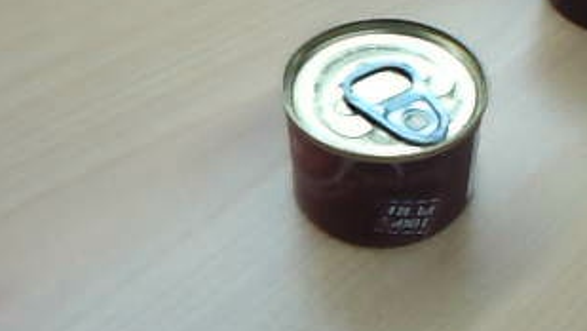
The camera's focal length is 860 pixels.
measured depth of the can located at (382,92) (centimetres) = 22.8
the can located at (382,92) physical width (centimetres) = 4.9
